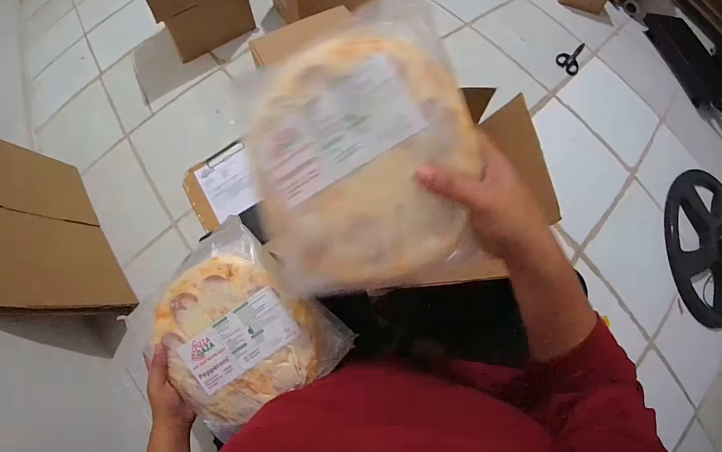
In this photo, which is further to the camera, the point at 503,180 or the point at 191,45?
the point at 191,45

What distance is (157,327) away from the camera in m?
0.40

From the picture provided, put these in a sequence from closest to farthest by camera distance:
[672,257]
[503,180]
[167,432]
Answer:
1. [503,180]
2. [167,432]
3. [672,257]

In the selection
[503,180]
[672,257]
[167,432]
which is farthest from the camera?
[672,257]

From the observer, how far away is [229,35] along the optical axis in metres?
0.86

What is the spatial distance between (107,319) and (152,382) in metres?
0.33

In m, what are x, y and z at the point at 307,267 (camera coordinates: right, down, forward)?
(-0.050, 0.039, 0.352)

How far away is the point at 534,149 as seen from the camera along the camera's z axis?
0.50 m

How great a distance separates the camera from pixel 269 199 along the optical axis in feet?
1.13

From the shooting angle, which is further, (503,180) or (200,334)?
(200,334)

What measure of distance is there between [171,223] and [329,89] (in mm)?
585

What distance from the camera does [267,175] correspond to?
335 millimetres

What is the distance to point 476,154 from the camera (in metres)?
0.26

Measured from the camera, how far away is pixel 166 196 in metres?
0.73

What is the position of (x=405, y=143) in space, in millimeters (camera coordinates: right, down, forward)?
(33, -61, 274)

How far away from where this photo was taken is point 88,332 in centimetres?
58.5

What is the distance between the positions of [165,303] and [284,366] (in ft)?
0.54

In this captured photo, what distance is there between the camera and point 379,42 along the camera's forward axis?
26.7cm

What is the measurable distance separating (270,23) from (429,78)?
836 mm

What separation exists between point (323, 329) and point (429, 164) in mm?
254

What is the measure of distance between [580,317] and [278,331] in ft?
1.04

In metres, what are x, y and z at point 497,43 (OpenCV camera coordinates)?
(0.375, -0.496, 0.891)

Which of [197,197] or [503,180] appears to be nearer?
[503,180]
